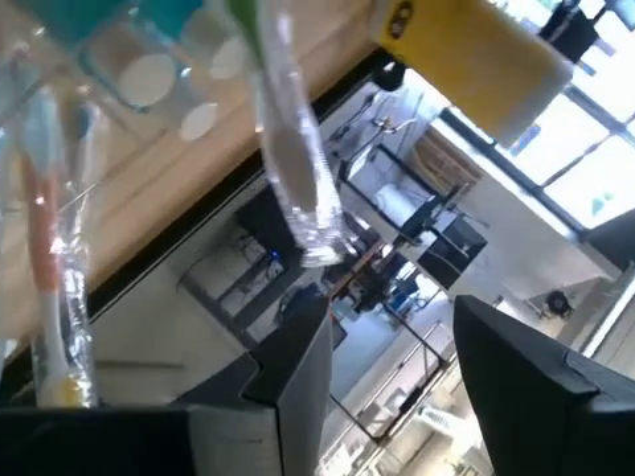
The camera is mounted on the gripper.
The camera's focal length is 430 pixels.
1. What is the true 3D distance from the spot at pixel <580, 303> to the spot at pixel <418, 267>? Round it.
The direct distance between the spot at pixel <580, 303> and the spot at pixel <418, 267> works out to 2.5 m.
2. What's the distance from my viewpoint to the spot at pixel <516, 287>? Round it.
The spot at pixel <516, 287> appears at a camera distance of 4.9 m.
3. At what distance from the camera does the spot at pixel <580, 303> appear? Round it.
From the viewpoint of this photo, the spot at pixel <580, 303> is 4.6 m away.
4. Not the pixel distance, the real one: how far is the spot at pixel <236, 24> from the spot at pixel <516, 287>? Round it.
As the crow flies, the spot at pixel <236, 24> to the spot at pixel <516, 287> is 5.4 m.
